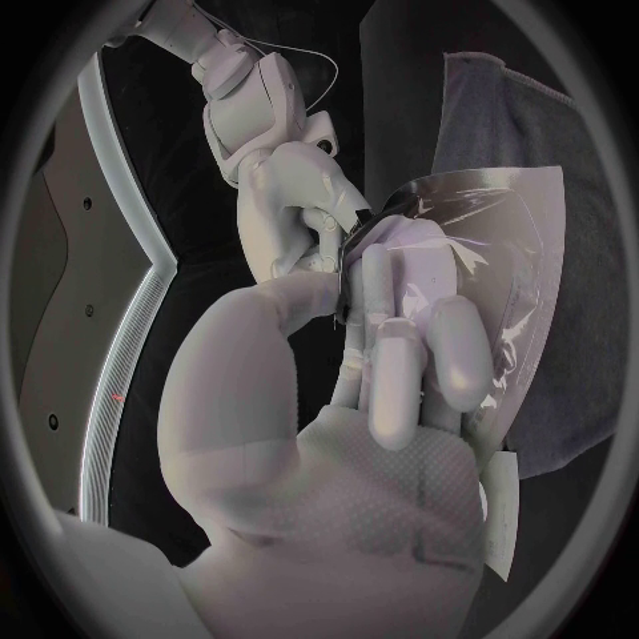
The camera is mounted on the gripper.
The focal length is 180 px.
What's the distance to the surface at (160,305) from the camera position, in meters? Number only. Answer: 1.176
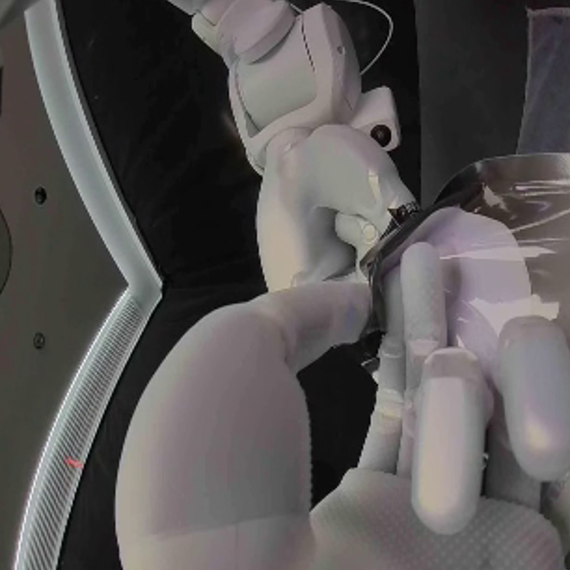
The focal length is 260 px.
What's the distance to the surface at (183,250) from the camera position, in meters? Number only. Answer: 1.545
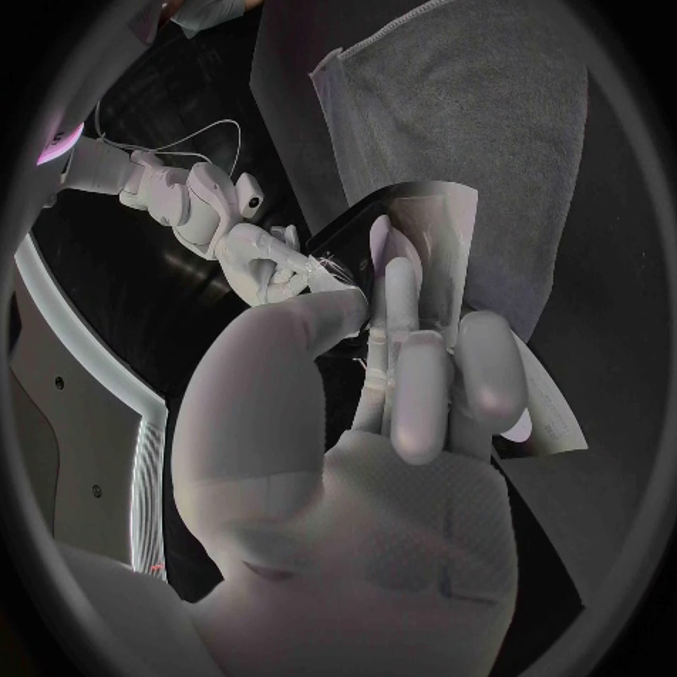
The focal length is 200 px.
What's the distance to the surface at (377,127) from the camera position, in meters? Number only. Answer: 0.146
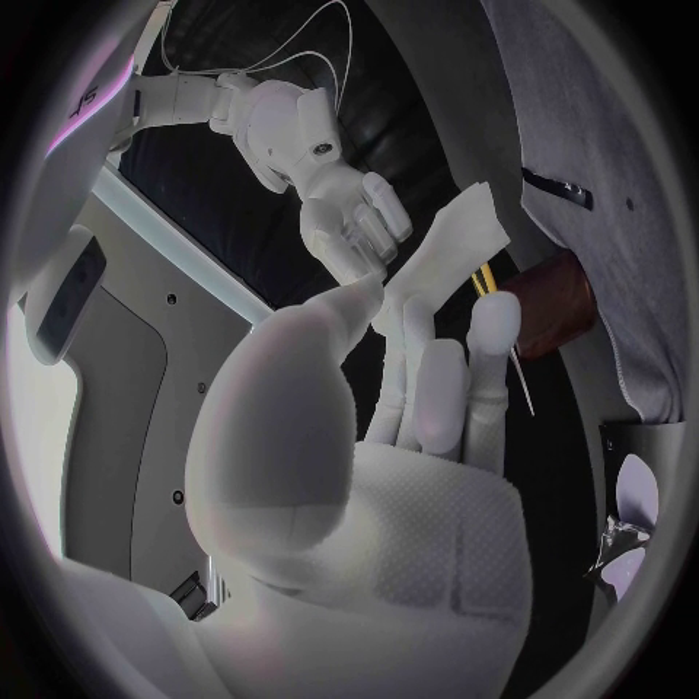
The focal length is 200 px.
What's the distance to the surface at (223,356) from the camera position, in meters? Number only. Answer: 1.305
